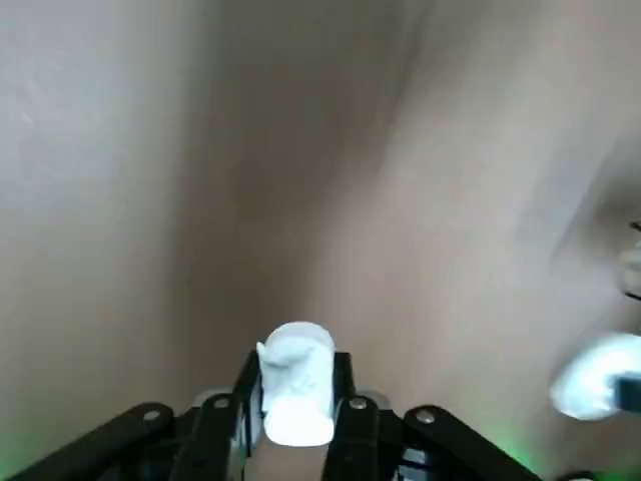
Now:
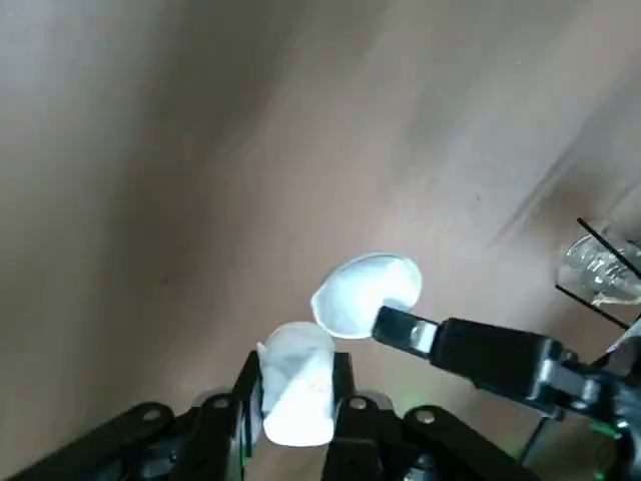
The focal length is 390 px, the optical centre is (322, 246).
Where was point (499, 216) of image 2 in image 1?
[548, 237]
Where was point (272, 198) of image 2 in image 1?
[324, 267]
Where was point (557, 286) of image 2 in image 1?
[626, 293]
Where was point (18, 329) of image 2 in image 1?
hidden
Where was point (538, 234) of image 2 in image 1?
[593, 246]
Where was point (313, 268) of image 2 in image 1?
[374, 322]
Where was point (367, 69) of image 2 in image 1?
[392, 134]
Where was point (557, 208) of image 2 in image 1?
[607, 217]
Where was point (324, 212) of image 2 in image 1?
[375, 269]
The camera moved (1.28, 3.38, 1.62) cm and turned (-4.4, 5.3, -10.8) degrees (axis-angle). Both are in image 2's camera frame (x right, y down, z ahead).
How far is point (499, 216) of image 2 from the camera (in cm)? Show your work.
Same point in image 1: (548, 237)
Lens distortion: small
Corrected for the turn = (548, 237) rotated by (4.4, -5.3, 10.8) degrees = (503, 246)
Disparity in y = 246 - 216 = 30 px
Pixels from centre = 246 - 246 = 0 px
Depth = (focal length × move down - pixels from centre × move ahead) / disparity = (390 × 3.38 - 0 × 1.62) / 30 = (1318.2 - 0) / 30 = 1318.2 / 30 = 43.9 cm
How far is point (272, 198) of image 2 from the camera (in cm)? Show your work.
Same point in image 1: (324, 267)
Lens distortion: small
Corrected for the turn = (324, 267) rotated by (4.4, -5.3, 10.8) degrees = (287, 234)
Disparity in y = 234 - 198 = 36 px
Pixels from centre = 234 - 246 = -12 px
Depth = (focal length × move down - pixels from centre × move ahead) / disparity = (390 × 3.38 - (-12) × 1.62) / 36 = (1318.2 - (-19.44)) / 36 = 1337.64 / 36 = 37.2 cm
